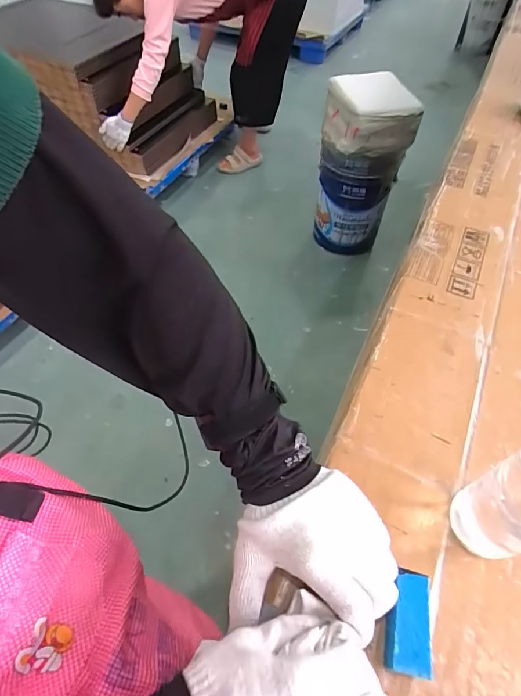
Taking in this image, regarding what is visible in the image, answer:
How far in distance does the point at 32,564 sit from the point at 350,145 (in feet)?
3.992

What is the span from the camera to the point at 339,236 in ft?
4.931

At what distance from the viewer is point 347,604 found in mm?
269

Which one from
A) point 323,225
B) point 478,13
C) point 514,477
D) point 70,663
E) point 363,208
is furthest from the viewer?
point 478,13

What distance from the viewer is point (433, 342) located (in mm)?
449

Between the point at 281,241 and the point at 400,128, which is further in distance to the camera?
the point at 281,241

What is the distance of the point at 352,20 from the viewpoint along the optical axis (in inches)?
84.50

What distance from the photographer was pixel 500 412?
0.395 m

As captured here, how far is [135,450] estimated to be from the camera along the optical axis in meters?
1.176

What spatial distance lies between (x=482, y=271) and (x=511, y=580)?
0.346 m

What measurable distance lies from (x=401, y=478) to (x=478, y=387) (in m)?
0.133

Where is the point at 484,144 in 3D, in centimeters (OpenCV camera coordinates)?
(36.5, -33.1, 65.4)

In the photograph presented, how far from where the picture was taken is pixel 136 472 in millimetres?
1139

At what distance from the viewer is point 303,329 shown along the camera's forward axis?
4.737 ft

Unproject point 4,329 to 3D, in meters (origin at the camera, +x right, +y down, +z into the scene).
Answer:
(-0.833, -0.060, 1.306)

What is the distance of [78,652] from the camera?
12.98 inches

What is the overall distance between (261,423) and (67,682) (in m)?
0.258

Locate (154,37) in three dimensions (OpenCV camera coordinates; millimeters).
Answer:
(-351, -1028, 1328)

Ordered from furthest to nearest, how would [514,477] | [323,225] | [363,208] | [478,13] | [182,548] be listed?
[478,13] → [323,225] → [363,208] → [182,548] → [514,477]

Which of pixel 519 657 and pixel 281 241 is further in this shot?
pixel 281 241

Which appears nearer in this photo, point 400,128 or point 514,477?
point 514,477

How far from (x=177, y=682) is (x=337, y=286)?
58.15 inches

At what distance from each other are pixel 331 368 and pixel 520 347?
1.052 metres
